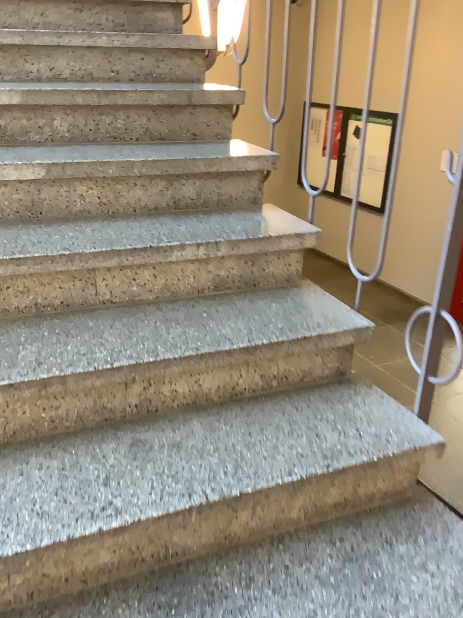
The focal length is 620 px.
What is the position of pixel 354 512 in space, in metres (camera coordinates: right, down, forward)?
(0.28, 0.45, 1.38)

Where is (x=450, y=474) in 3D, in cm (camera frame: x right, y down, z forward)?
(141, 107, 399)

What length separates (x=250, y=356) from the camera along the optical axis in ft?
4.82

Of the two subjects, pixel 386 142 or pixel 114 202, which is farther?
pixel 114 202

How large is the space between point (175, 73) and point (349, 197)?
1008 millimetres

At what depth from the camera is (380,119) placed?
1505mm

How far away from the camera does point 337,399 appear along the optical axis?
1.57 meters

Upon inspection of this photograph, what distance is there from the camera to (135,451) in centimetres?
131

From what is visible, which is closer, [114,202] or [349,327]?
[349,327]

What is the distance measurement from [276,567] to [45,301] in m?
0.84

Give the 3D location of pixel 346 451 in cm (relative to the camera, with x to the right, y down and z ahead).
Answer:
(25, 31, 134)

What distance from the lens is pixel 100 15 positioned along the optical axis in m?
2.36

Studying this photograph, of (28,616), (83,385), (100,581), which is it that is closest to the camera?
(28,616)

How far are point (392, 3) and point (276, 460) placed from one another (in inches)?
41.9

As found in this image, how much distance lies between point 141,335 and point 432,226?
2.36 feet

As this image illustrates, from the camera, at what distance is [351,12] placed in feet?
5.01

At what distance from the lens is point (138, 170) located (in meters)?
1.83

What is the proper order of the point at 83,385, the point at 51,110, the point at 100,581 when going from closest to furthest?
1. the point at 100,581
2. the point at 83,385
3. the point at 51,110

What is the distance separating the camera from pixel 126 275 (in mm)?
1599

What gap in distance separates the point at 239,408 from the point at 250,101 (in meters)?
1.09

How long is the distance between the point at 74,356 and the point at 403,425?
30.3 inches

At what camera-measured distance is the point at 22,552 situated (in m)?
1.06
